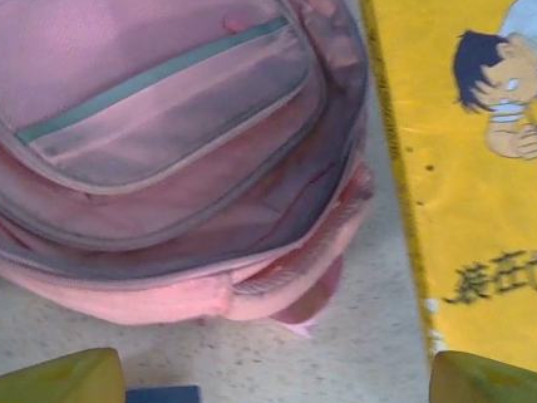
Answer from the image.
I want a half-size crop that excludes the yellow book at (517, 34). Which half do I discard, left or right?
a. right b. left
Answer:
a. right
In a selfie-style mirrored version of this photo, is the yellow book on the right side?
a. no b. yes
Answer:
a. no
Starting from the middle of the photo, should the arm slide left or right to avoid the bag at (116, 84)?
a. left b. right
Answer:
b. right
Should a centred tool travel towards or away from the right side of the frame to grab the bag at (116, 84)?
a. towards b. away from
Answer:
b. away from
